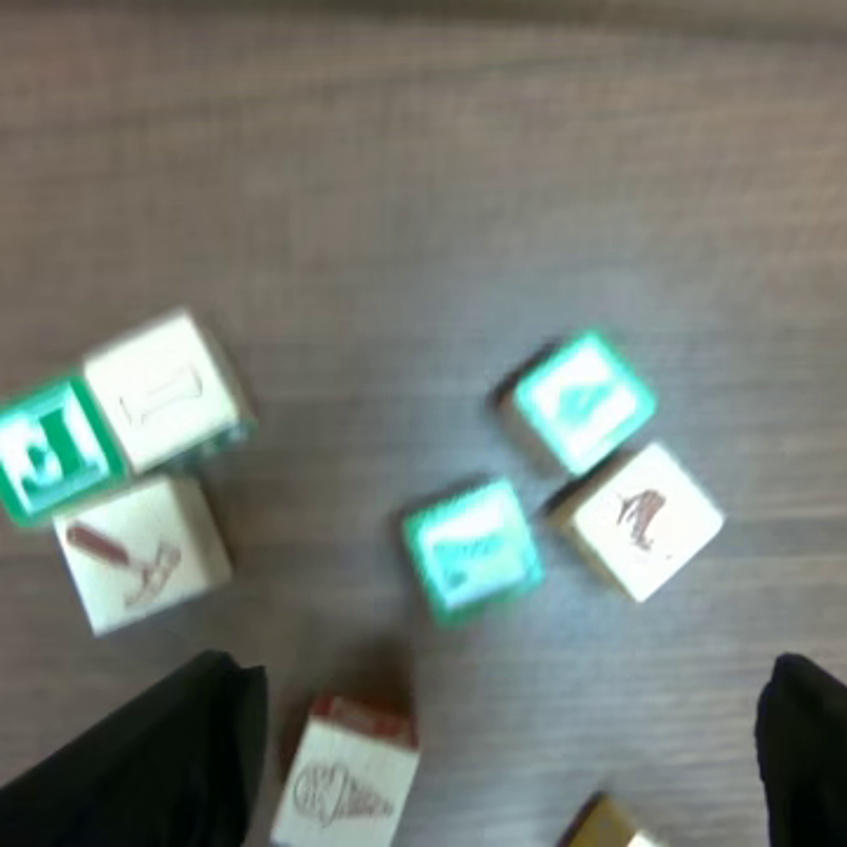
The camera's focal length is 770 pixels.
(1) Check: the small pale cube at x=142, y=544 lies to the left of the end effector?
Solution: yep
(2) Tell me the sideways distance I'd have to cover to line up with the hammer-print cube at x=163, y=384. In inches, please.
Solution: It comes to 3.2 inches left.
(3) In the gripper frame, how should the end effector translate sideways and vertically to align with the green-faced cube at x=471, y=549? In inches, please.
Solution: Move 0.1 inches left and 1.7 inches down.
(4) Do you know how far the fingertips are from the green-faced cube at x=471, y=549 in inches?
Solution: 4.0 inches from the fingertips.
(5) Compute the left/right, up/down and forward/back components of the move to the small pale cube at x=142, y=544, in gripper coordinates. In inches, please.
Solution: Move 3.4 inches left, 1.5 inches down and 3.4 inches forward.
